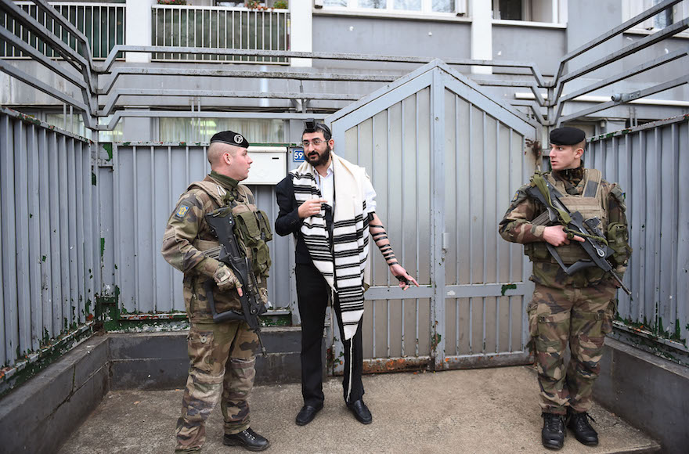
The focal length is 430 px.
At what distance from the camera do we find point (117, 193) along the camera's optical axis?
3.69m

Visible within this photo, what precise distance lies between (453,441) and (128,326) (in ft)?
9.38

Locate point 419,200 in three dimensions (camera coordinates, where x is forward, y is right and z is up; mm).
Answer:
(3949, 694, 244)

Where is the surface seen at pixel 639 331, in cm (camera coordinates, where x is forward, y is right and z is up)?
(319, 221, -78)

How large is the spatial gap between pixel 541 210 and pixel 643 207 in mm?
876

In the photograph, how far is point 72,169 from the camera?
132 inches

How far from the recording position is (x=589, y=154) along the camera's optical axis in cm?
375

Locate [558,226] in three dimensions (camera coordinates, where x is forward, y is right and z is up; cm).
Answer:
(277, 140, 0)

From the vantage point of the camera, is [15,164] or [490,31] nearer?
[15,164]

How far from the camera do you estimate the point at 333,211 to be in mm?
3027

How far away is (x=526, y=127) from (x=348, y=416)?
3.08 meters

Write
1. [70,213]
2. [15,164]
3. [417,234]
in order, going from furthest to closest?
[417,234]
[70,213]
[15,164]

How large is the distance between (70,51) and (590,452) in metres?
4.75

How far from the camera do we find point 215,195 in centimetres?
255

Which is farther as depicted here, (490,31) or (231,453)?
(490,31)

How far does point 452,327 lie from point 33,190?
3.52m

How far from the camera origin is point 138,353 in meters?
3.67

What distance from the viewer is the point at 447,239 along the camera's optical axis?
13.0 feet

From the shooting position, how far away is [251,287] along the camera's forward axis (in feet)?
8.43

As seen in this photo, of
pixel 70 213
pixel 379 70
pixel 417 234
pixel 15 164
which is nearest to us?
pixel 15 164

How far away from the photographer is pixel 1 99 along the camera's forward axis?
267 inches

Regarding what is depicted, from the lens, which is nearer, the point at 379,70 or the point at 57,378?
the point at 57,378

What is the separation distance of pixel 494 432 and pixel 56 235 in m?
3.46
